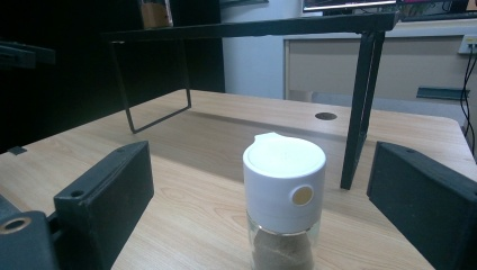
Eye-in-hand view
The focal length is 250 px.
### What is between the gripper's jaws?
A clear jar with a white lid

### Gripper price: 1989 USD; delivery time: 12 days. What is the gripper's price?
The gripper's price is 1989 USD.

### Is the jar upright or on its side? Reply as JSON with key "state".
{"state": "upright"}

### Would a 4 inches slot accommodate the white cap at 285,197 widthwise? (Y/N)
Y

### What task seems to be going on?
The gripper seems to be about to grasp the small container on the table.

